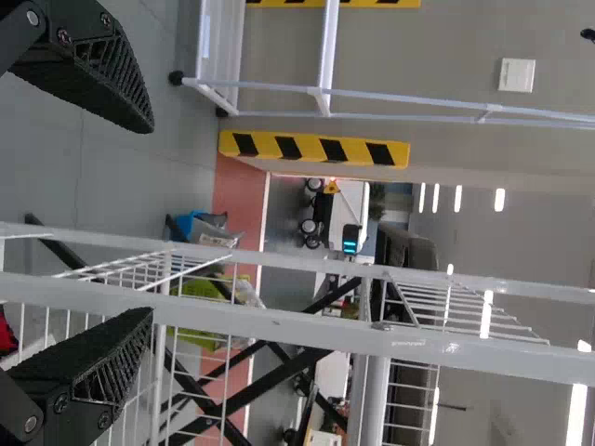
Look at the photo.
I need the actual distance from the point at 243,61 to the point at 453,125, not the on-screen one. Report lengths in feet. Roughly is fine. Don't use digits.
Three feet.

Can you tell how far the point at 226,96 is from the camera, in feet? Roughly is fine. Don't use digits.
Five feet.

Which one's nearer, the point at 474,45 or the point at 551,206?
The point at 474,45.

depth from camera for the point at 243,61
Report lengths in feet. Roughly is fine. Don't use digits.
Five feet.

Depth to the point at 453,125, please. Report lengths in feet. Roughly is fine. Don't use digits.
Five feet.

